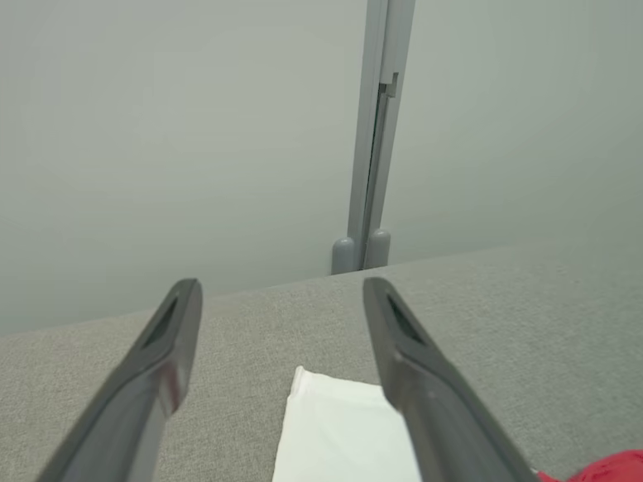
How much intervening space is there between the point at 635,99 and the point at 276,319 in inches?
31.76

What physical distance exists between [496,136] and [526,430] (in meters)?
0.567

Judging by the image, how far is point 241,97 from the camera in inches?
20.98

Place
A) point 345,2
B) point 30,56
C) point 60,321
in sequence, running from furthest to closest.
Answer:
point 60,321 → point 345,2 → point 30,56

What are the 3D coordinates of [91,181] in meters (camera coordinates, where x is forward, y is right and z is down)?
(0.516, -0.306, -0.080)

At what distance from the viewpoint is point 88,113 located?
47.8cm

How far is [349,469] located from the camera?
22.5cm

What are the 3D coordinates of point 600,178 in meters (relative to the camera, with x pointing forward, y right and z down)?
(0.846, 0.558, -0.124)

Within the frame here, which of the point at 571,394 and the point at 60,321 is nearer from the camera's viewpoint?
the point at 571,394

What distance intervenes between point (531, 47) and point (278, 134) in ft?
1.357

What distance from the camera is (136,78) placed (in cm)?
47.8

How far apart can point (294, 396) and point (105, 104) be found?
42.4 centimetres

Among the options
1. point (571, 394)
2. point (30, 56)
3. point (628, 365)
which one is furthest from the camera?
point (30, 56)

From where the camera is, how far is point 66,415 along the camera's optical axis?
25.0 centimetres

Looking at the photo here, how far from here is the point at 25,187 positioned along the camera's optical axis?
491 mm

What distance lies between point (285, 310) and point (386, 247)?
1.384 feet

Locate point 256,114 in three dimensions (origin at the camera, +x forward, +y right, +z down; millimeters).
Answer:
(551, -88, -171)

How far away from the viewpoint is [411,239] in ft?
2.535

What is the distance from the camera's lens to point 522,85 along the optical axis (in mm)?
675

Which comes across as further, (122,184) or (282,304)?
(122,184)

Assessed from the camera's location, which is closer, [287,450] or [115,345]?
[287,450]

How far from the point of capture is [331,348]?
12.37 inches

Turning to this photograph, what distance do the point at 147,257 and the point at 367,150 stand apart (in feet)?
1.232
